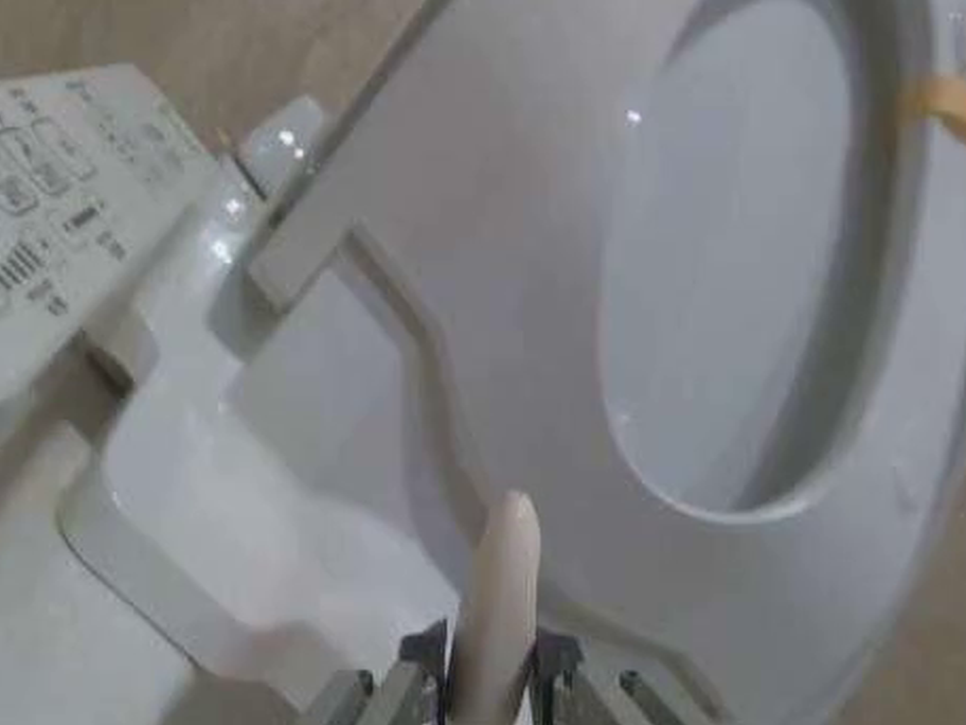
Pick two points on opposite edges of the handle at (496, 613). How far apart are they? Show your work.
True span ~ 2.0 cm
Endpoints: (459, 612), (538, 616)
Span in the image = sqrt((538 - 459)**2 + (616 - 612)**2) = 79 px
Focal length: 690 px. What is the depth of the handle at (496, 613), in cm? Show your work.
Depth = focal length * true span / span in the image = 690 * 2.0 / 79 = 17.5 cm
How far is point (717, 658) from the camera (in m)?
0.40
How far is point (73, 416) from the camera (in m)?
0.30
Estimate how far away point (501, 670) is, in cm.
17.4
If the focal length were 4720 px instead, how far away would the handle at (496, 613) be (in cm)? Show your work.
Depth = focal length * true span / span in the image = 4720 * 2.0 / 79 = 119.5 cm
